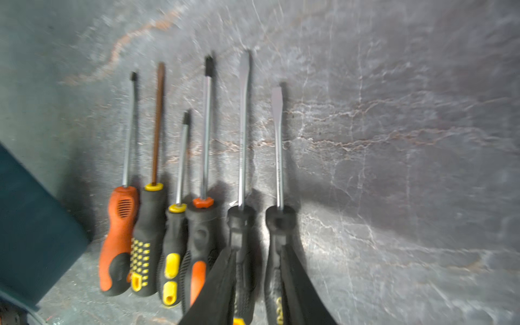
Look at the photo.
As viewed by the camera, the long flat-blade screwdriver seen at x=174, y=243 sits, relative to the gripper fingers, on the left.
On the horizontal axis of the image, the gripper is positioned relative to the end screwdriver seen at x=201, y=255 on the right.
